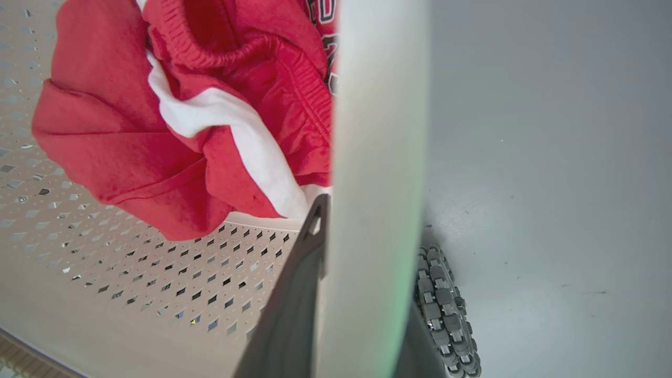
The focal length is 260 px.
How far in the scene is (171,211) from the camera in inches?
6.43
